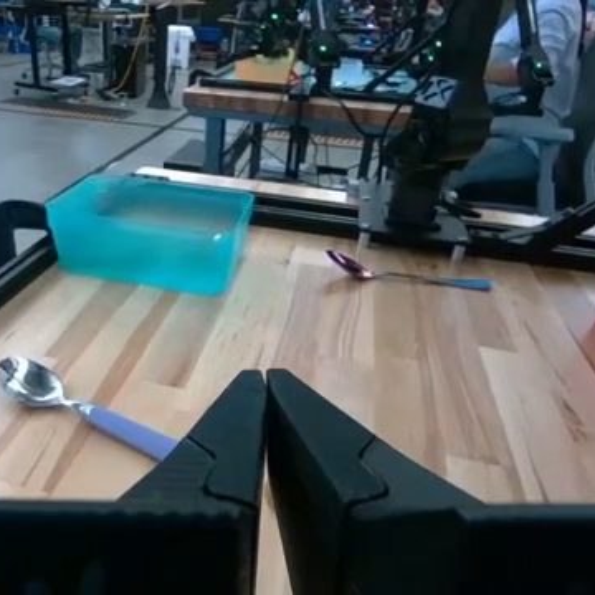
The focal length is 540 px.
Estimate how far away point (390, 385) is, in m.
0.405
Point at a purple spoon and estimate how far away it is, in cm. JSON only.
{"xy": [361, 273], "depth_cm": 55.9}
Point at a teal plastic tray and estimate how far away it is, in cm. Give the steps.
Location: (144, 230)
Edge pixels: (48, 218), (241, 245)
Span in pixels = sqrt((241 - 48)^2 + (245 - 218)^2) = 195 px
True span: about 18.6 cm
Distance from the camera = focal length * true span / span in pixels = 540 * 18.6 / 195 = 51.5 cm
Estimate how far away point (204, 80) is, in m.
1.675
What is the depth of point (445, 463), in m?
0.338
